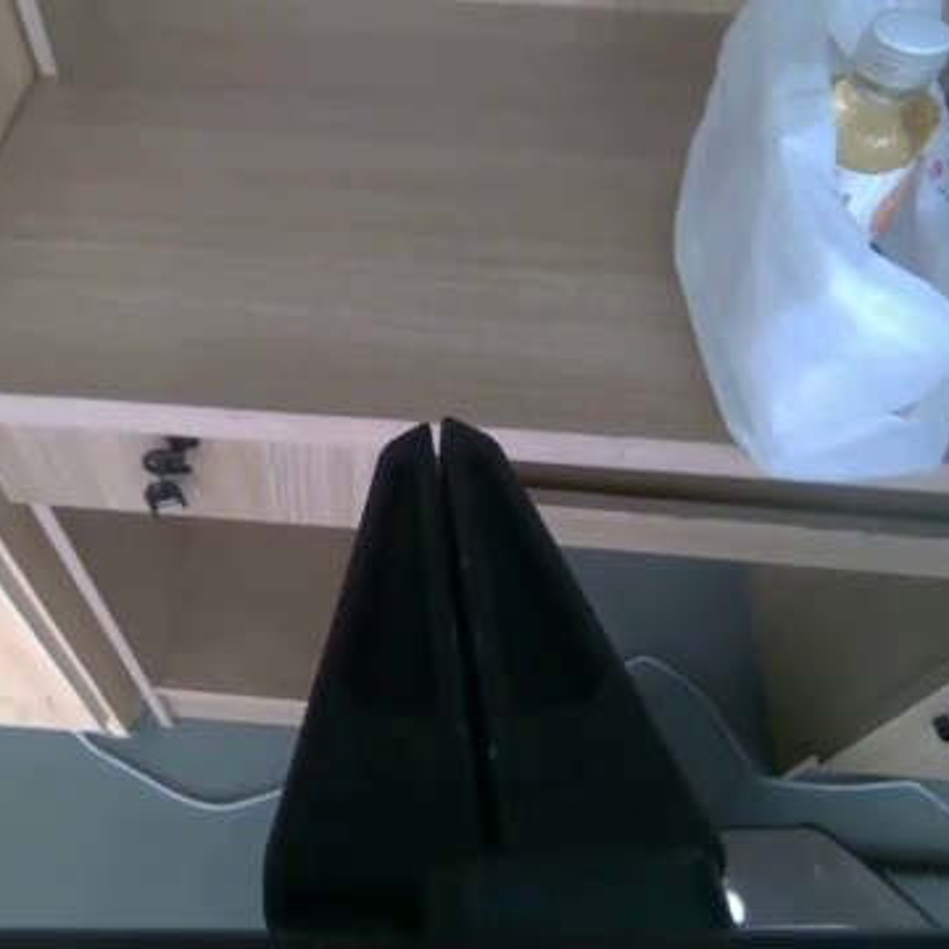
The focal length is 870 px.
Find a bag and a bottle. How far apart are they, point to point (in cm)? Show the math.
Bag: pixel (844, 330), depth ≈ 40.8 cm
Bottle: pixel (887, 106), depth ≈ 43.0 cm
Gap across the image ≈ 12.2 cm
Depth gap = 43.0 − 40.8 = 2.2 cm
Straight-line distance = √(gap across the image² + depth gap²) = √(12.2² + 2.2²) = 12.4 cm
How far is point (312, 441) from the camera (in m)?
0.532
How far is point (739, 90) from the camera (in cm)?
52.7
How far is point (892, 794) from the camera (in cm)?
110.9
